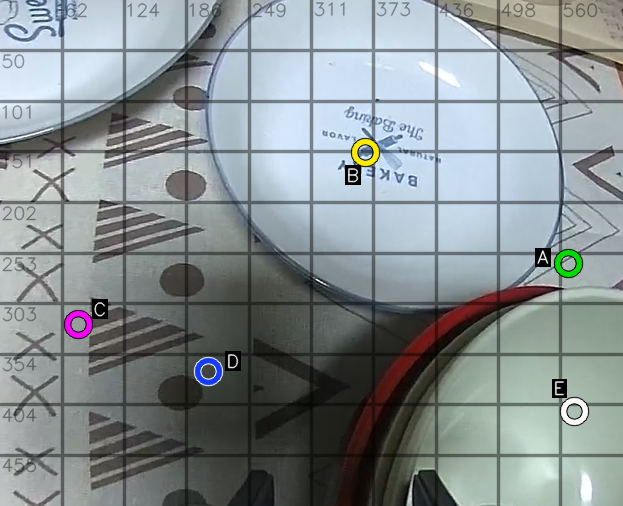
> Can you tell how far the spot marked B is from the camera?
0.283 m
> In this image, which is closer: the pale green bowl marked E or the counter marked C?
the pale green bowl
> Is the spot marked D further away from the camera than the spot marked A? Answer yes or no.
no
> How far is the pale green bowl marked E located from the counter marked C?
0.196 m
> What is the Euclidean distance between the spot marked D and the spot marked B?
0.127 m
